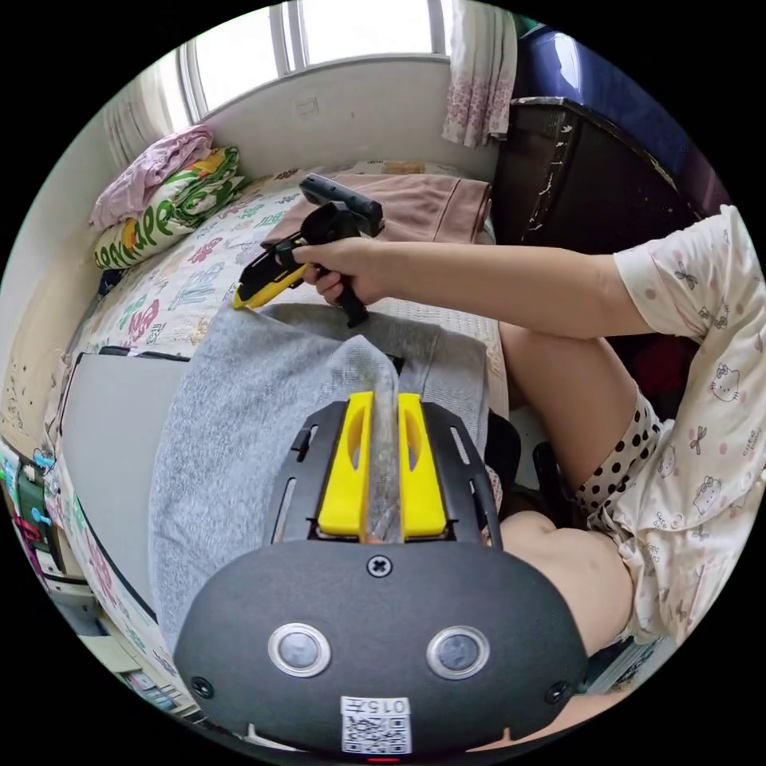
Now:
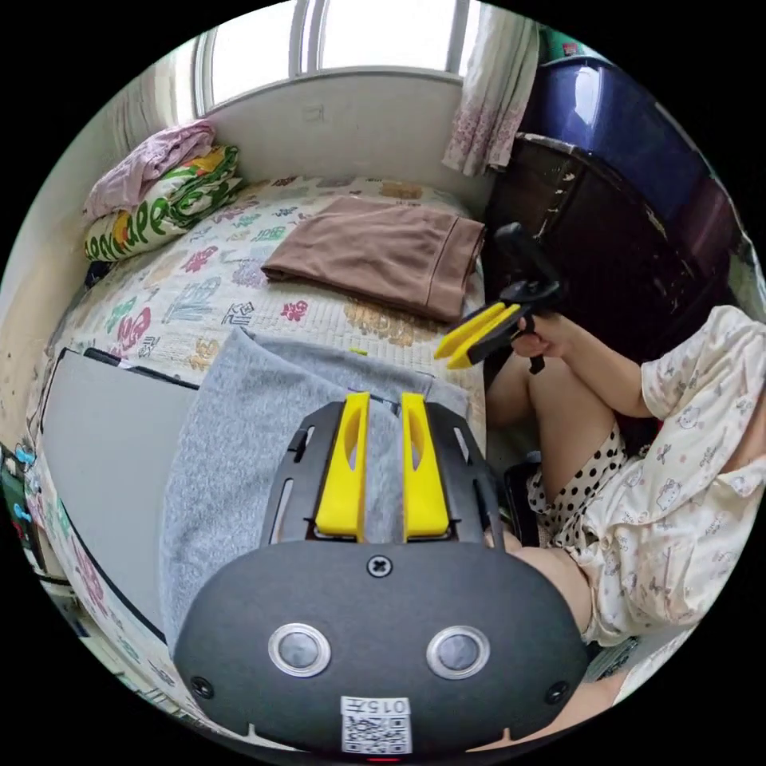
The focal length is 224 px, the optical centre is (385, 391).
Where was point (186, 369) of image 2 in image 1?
[187, 346]
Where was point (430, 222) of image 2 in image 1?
[431, 184]
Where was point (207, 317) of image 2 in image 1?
[210, 297]
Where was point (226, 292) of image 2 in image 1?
[228, 273]
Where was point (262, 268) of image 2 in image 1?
[262, 245]
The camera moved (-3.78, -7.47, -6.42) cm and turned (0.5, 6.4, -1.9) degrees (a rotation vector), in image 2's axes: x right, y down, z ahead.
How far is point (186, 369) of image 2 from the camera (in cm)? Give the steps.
Match in image 1: (187, 346)
Lens distortion: too large to triangulate
Estimated depth ≈ 40.6 cm
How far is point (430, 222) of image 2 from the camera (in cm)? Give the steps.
Match in image 1: (431, 184)
Lens distortion: too large to triangulate
Estimated depth ≈ 55.0 cm
